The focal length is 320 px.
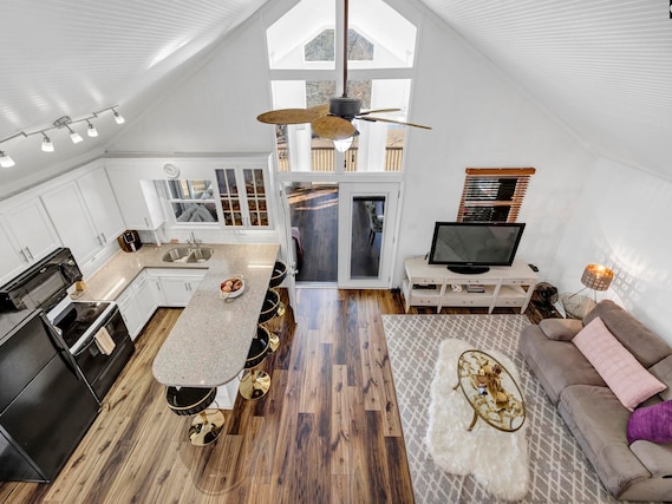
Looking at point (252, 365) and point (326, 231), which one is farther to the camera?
point (326, 231)

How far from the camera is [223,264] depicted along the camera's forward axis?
13.7 ft

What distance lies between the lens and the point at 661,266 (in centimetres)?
338

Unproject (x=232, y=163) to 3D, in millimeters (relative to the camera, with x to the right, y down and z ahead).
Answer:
(-1257, -1068, 3875)

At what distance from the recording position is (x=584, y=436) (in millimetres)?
2954

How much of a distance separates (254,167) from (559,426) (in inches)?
168

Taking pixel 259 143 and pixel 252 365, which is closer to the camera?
pixel 252 365

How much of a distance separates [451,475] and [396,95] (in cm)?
465

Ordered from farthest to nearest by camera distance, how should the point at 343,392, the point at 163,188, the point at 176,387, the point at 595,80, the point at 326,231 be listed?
1. the point at 326,231
2. the point at 163,188
3. the point at 343,392
4. the point at 176,387
5. the point at 595,80

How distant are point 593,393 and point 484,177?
8.67ft

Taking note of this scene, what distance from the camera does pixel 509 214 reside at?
15.0 ft

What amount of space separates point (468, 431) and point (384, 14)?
450cm

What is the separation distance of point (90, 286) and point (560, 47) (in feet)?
16.2

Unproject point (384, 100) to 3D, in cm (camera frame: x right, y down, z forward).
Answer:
(73, -229, 494)

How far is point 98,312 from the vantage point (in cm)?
334

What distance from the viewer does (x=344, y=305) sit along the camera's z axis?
4892 mm

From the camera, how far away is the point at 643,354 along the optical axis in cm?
312

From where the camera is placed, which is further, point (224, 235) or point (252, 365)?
point (224, 235)

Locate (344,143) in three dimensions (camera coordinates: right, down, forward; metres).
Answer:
(0.05, -0.65, 1.95)

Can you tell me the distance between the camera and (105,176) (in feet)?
12.7

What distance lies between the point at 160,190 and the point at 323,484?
3902mm

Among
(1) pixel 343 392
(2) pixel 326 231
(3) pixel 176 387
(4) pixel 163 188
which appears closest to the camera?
(3) pixel 176 387

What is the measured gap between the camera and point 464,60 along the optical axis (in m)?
3.63
